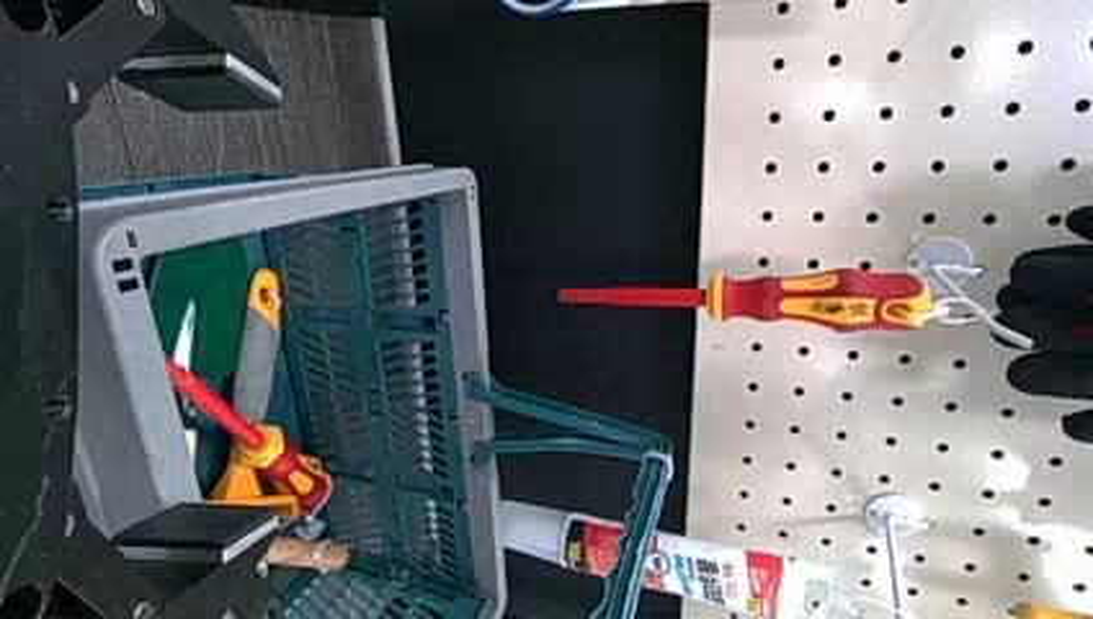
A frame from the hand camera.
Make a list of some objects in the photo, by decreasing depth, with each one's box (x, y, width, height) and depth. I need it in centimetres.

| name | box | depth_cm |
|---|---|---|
| metal pegboard hook | [864, 493, 69, 126] | 37.3 |
| gray green plastic basket | [247, 183, 426, 436] | 36.3 |
| white pegboard | [688, 0, 405, 619] | 32.3 |
| white sealant tube | [503, 500, 332, 119] | 32.2 |
| metal pegboard hook | [905, 237, 129, 111] | 32.0 |
| red yellow screwdriver | [168, 359, 165, 154] | 31.9 |
| red yellow screwdriver | [559, 268, 374, 65] | 26.6 |

